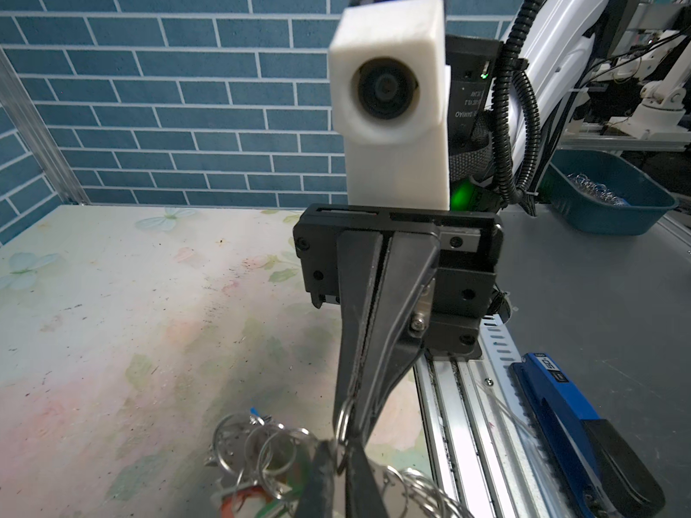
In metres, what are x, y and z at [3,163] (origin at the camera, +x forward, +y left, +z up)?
(0.541, 0.642, 0.169)

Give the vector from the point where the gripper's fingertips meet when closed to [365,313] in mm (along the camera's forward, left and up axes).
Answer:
(23, -11, 38)

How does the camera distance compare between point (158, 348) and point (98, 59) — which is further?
point (98, 59)

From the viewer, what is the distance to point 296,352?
36.2 cm

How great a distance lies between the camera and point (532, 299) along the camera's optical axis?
17.66 inches

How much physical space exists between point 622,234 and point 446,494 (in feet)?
1.968

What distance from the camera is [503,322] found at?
0.412 metres

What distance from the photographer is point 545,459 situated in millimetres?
278

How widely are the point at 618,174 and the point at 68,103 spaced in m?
1.151

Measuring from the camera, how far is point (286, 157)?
2.079ft

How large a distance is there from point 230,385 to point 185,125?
507 mm

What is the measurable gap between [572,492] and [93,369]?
1.715ft

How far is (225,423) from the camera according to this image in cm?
29.1

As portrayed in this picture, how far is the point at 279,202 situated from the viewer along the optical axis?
69.1 centimetres

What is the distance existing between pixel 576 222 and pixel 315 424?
0.613 metres

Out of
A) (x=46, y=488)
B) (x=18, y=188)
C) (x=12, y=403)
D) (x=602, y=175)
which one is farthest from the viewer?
(x=602, y=175)

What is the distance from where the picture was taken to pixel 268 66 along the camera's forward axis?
21.25 inches

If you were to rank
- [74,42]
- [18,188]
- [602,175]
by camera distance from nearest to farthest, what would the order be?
[74,42], [18,188], [602,175]

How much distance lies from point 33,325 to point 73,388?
0.470 feet

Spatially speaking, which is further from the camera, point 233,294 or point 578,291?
point 578,291

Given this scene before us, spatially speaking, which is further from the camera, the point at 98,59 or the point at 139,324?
the point at 98,59

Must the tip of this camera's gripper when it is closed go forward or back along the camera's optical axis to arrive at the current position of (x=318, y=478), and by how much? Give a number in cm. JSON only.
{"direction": "back", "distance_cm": 1.8}

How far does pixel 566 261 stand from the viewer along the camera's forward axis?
523 mm

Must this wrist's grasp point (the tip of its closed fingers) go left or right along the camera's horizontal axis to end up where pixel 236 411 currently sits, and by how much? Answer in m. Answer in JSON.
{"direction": "left", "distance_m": 0.116}

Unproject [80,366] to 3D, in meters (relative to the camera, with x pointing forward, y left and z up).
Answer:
(0.335, 0.324, -0.122)

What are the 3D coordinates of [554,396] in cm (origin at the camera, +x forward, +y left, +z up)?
(28.9, -21.0, -13.0)

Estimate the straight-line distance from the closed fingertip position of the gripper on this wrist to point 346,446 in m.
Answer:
0.007
